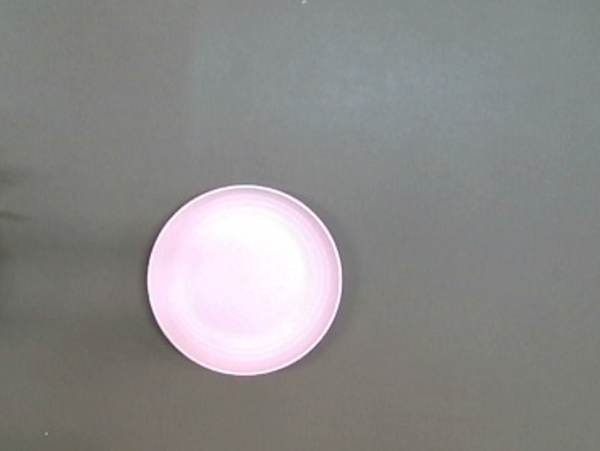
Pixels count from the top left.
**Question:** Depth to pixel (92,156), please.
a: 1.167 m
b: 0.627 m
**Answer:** b

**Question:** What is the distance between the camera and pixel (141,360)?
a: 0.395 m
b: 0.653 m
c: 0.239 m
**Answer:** b

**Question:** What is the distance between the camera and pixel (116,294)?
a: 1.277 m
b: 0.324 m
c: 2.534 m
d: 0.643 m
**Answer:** d

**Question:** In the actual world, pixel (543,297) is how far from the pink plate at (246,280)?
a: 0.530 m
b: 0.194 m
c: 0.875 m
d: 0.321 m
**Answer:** d

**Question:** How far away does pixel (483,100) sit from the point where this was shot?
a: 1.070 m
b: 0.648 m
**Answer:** b

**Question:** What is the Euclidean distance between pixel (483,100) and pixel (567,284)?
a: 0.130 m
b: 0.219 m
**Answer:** b

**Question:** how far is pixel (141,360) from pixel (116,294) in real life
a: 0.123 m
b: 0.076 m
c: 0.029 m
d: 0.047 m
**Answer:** b

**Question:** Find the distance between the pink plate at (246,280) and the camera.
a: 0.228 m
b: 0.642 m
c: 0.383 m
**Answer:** b

